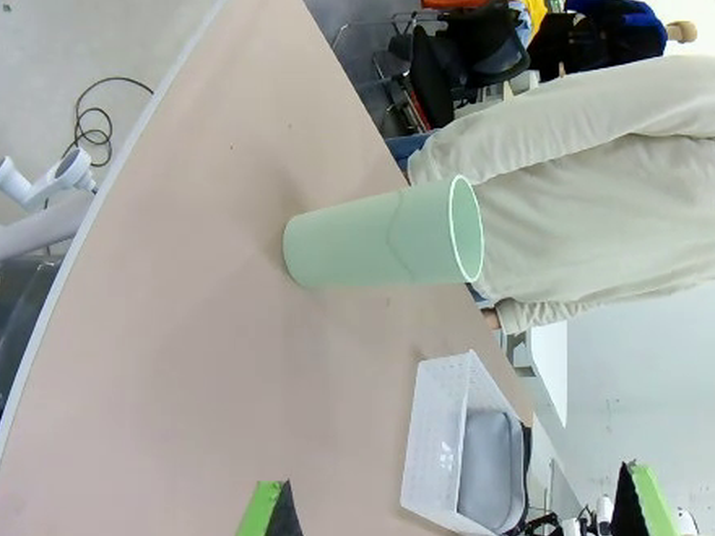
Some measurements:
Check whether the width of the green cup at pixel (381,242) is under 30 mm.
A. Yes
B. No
B
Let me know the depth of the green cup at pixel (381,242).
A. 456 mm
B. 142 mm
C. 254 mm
A
